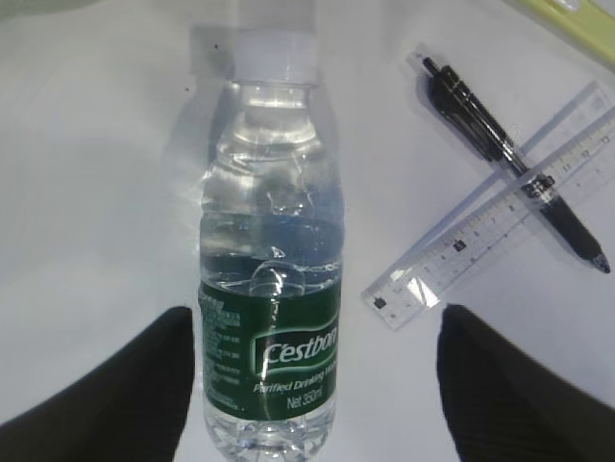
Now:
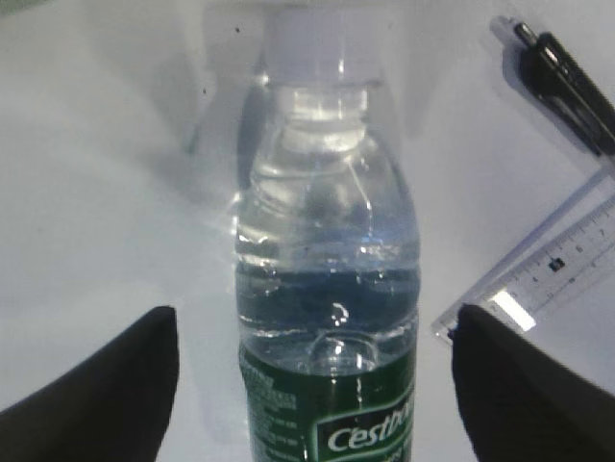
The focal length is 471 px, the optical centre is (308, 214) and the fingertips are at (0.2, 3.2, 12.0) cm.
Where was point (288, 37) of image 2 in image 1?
[252, 48]
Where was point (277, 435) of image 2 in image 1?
[223, 350]
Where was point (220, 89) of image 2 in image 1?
[199, 89]
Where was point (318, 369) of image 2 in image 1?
[258, 292]
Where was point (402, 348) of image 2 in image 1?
[326, 283]
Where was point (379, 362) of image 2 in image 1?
[306, 291]
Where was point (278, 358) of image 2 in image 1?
[228, 285]
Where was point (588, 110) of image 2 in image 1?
[479, 124]
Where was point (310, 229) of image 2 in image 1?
[260, 184]
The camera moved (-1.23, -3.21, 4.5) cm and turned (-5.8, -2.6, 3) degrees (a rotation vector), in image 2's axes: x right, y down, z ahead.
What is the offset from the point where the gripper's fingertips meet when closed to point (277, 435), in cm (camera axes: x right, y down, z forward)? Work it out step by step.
In image 1: (223, 350)
Lens distortion: small
Without the rotation = (223, 350) rotated by (5.8, 2.6, -3) degrees = (252, 302)
Shift in y = 302 - 435 = -133 px
Pixels from centre = 302 - 214 = 88 px
Depth = (focal length · move down - pixels from centre · move ahead) / shift = (471 · (-3.21) - 88 · 4.5) / (-133) = (-1511.91 - 396) / (-133) = -1907.91 / (-133) = 14.3 cm
Right of the camera = (x - centre x) · depth / focal length = (277 - 308) · 14.3 / 471 = -0.9 cm
Down from the camera = (y - centre y) · depth / focal length = (435 - 214) · 14.3 / 471 = 6.7 cm
From the fingertips = (right, down, depth) - fingertips = (-0.9, 6.7, 14.3) - (0.2, 3.2, 12.0) = (-1.1, 3.5, 2.3) cm
Between the fingers? no
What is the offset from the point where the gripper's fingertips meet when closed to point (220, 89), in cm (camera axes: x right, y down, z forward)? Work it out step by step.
In image 1: (199, 89)
Lens distortion: small
Without the rotation = (199, 89) rotated by (5.8, 2.6, -3) degrees = (210, 43)
Shift in y = 43 - 89 = -46 px
Pixels from centre = 43 - 214 = -171 px
Depth = (focal length · move down - pixels from centre · move ahead) / shift = (471 · (-3.21) - (-171) · 4.5) / (-46) = (-1511.91 - (-769.5)) / (-46) = -742.41 / (-46) = 16.1 cm
Right of the camera = (x - centre x) · depth / focal length = (220 - 308) · 16.1 / 471 = -3.0 cm
Down from the camera = (y - centre y) · depth / focal length = (89 - 214) · 16.1 / 471 = -4.3 cm
From the fingertips = (right, down, depth) - fingertips = (-3.0, -4.3, 16.1) - (0.2, 3.2, 12.0) = (-3.2, -7.5, 4.1) cm
Between the fingers? no
